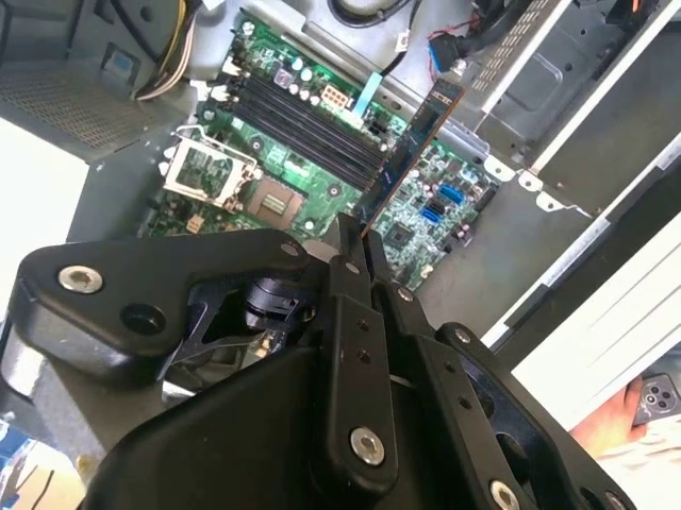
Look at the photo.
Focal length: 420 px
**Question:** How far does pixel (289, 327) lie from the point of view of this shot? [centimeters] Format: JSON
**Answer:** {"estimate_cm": 11}

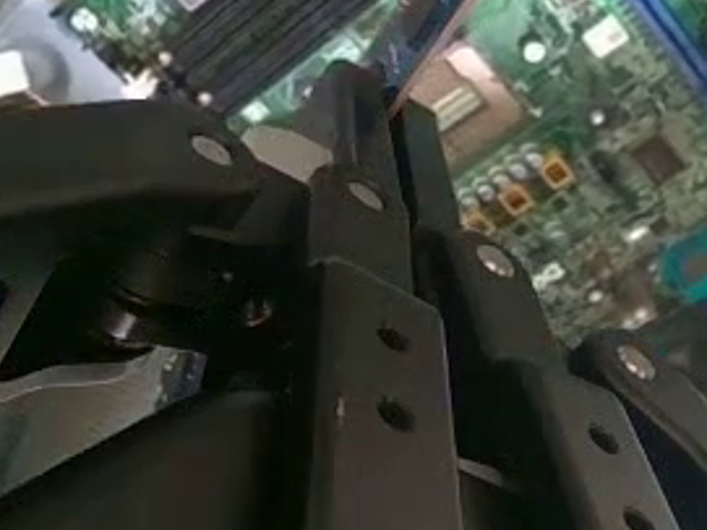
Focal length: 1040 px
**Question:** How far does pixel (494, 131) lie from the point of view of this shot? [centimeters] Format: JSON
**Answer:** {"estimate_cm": 38}

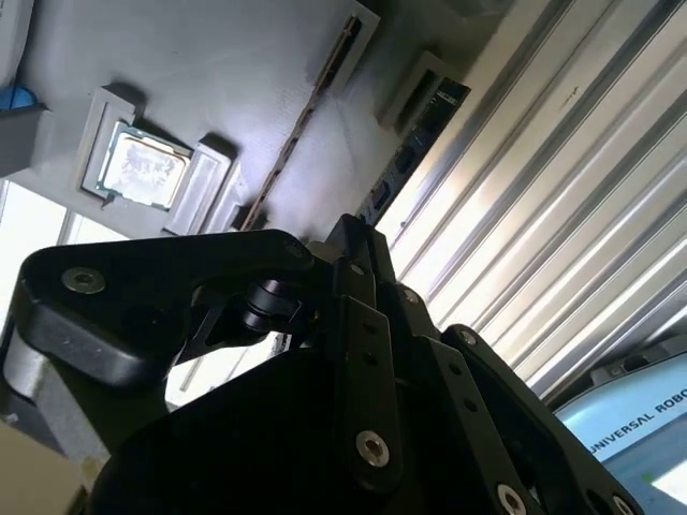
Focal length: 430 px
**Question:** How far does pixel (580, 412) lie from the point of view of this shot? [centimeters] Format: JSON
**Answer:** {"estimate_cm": 26}

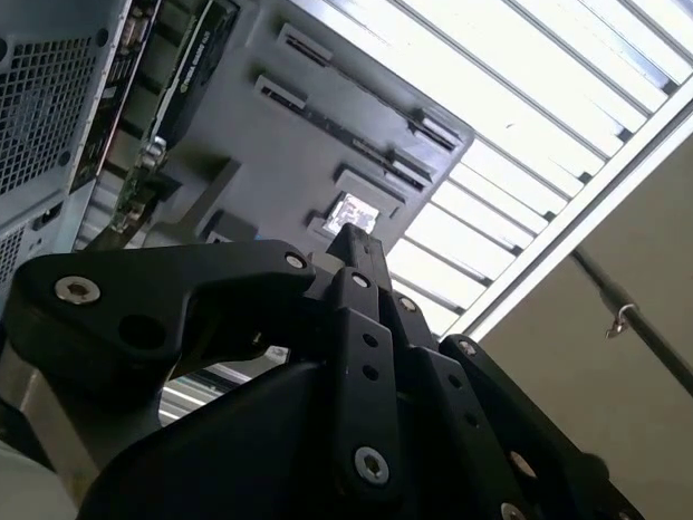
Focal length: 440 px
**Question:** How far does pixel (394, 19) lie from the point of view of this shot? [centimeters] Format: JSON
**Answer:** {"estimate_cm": 30}

